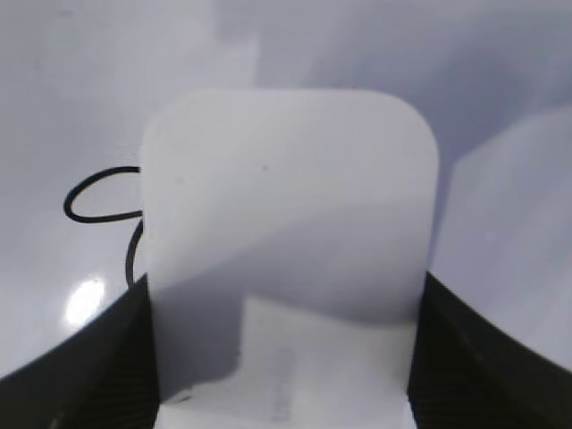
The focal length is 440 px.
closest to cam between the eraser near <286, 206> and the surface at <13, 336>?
the eraser near <286, 206>
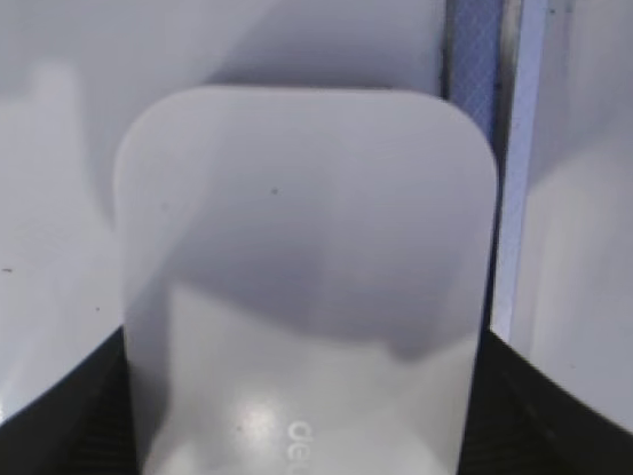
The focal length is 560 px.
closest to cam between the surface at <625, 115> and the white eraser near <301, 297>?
the white eraser near <301, 297>
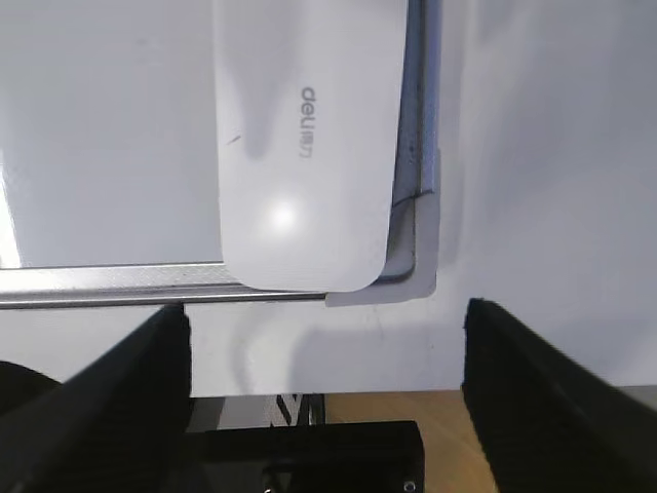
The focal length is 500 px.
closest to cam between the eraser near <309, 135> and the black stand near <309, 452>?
the eraser
